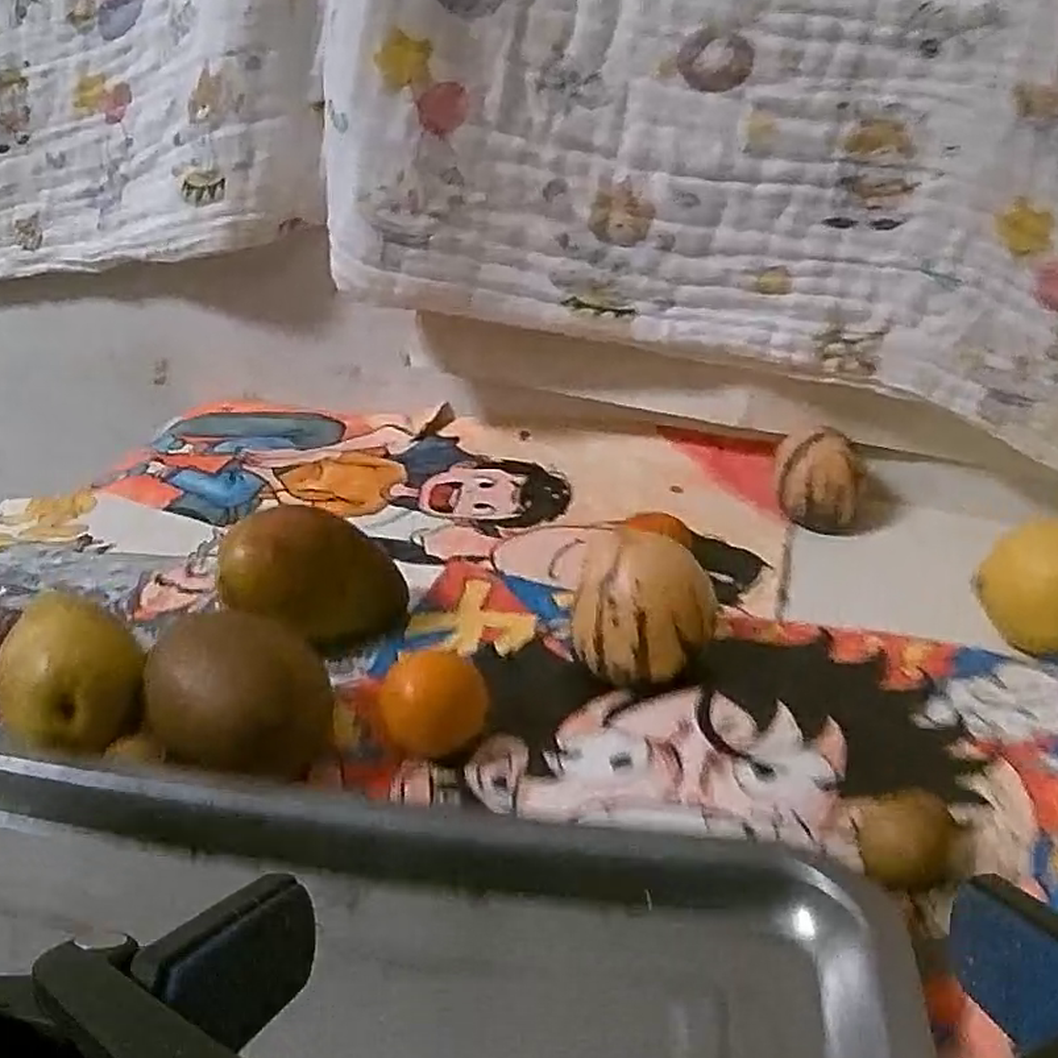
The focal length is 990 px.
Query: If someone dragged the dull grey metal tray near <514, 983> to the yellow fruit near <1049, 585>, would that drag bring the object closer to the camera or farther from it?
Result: farther
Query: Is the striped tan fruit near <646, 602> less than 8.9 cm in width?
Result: yes
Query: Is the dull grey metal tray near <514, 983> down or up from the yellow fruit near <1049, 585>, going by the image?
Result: down
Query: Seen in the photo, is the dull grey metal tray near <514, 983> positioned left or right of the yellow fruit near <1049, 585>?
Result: left
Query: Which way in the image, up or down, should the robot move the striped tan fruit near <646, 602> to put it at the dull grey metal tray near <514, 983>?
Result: down
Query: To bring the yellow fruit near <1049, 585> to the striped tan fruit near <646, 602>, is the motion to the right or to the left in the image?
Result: left
